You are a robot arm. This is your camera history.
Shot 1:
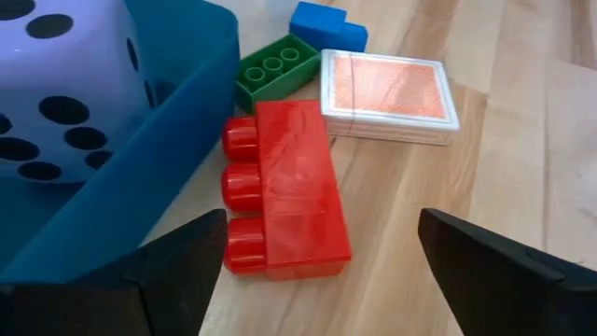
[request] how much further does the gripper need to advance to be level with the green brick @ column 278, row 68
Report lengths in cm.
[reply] around 12.1 cm
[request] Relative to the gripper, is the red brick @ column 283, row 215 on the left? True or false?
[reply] true
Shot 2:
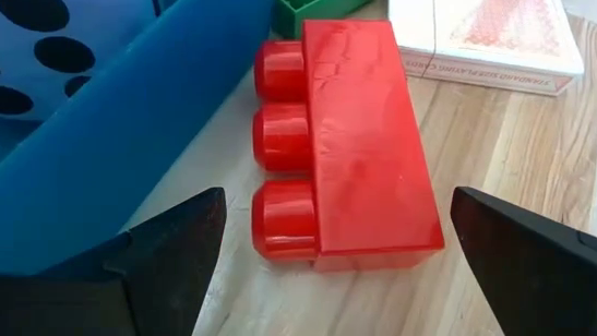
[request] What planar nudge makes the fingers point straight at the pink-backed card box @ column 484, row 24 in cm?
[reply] 7.3 cm right, 5.1 cm up
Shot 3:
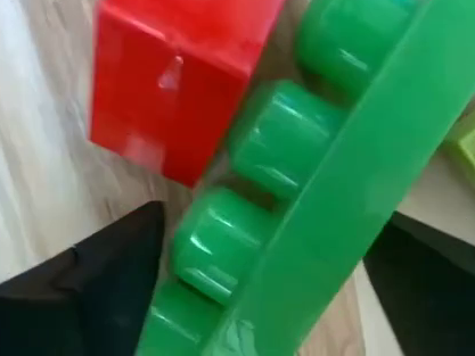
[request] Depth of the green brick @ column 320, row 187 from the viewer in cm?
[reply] around 7.7 cm
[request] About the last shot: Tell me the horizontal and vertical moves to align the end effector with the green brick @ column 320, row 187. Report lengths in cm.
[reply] 0.9 cm right, 2.3 cm up
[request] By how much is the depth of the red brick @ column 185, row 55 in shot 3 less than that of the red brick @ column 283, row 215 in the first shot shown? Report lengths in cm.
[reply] 7.6 cm
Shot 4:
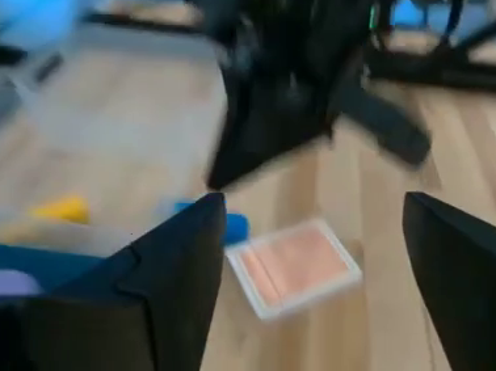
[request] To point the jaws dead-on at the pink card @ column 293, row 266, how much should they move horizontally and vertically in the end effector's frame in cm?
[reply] 0.2 cm left, 16.4 cm down
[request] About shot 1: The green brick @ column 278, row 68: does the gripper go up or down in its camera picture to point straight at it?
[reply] up
